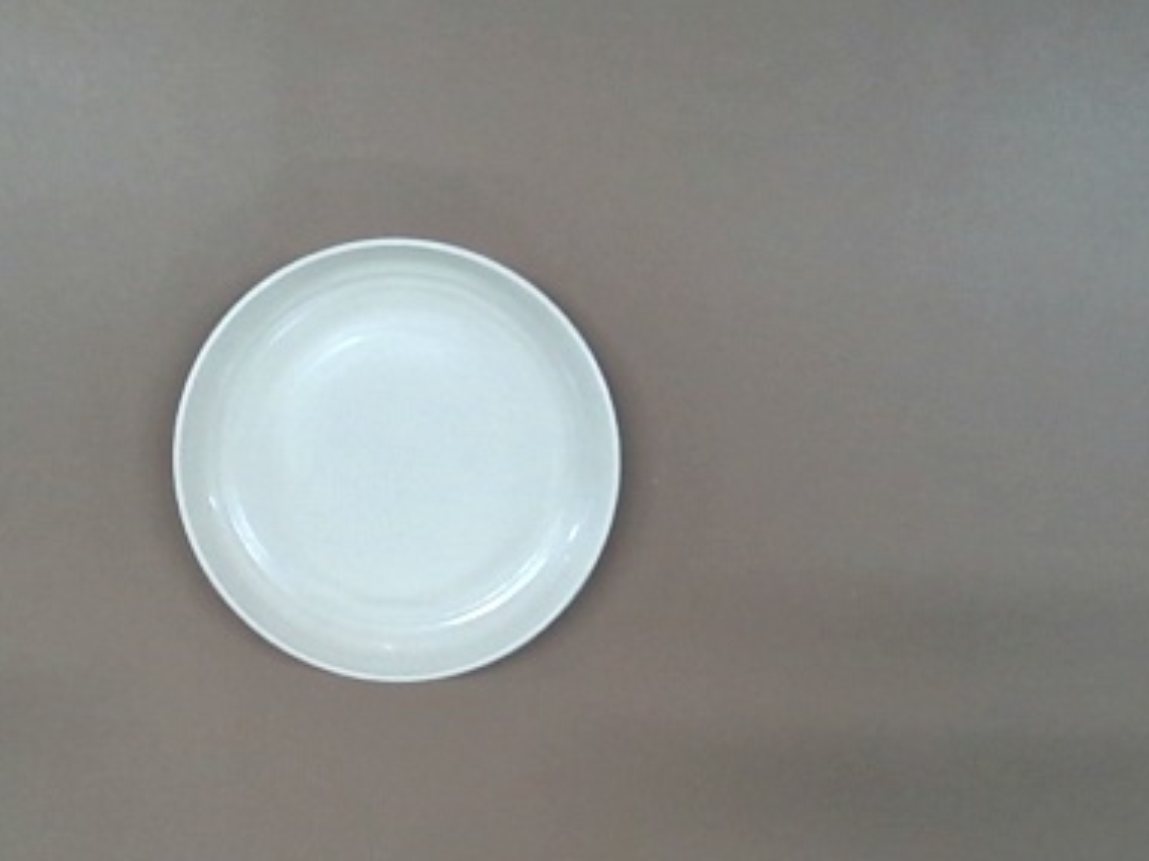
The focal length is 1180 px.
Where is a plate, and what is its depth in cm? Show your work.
Pixel: (395, 462)
Edge pixels: (174, 460), (616, 460)
Size in the image = 616 - 174 = 442 px
Actual size ~ 19.9 cm
Depth = focal length * actual size / size in the image = 1180 * 19.9 / 442 = 53.1 cm
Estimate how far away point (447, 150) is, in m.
0.52
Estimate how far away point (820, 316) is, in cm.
52.7
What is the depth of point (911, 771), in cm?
56.5
